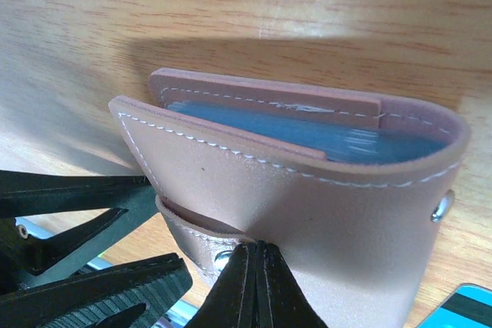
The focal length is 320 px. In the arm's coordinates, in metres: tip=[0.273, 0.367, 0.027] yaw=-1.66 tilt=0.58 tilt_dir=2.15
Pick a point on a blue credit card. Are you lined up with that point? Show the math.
Blue credit card: pixel (477, 316)
Where the gripper would land: (261, 250)
Error right in the image ~ 0.064 m
Error up in the image ~ -0.011 m
Image right, in the arm's axes = (cos(yaw), sin(yaw)) = (cos(-1.66), sin(-1.66)) = (-0.089, -0.996)
Image up, in the arm's axes = (-sin(yaw), cos(yaw)) = (0.996, -0.089)
Move = error right * image right + error up * image up = 0.064 * (-0.089, -0.996) + (-0.011) * (0.996, -0.089) = (-0.017, -0.063) m
Goal = tip + move = (0.273, 0.367) + (-0.017, -0.063) = (0.256, 0.304) m
Length of the move = sqrt((-0.017)**2 + (-0.063)**2) = 0.065 m
Lined up (within 0.02 m)? 0.065 >= 0.02, so no
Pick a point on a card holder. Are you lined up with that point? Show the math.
Card holder: pixel (353, 224)
Where the gripper would land: (261, 250)
Error right in the image ~ 0.022 m
Error up in the image ~ 0.028 m
Image right, in the arm's axes = (cos(yaw), sin(yaw)) = (cos(-1.66), sin(-1.66)) = (-0.089, -0.996)
Image up, in the arm's axes = (-sin(yaw), cos(yaw)) = (0.996, -0.089)
Move = error right * image right + error up * image up = 0.022 * (-0.089, -0.996) + 0.028 * (0.996, -0.089) = (0.026, -0.024) m
Goal = tip + move = (0.273, 0.367) + (0.026, -0.024) = (0.299, 0.343) m
Length of the move = sqrt(0.026**2 + (-0.024)**2) = 0.035 m
Lined up (within 0.02 m)? 0.035 >= 0.02, so no
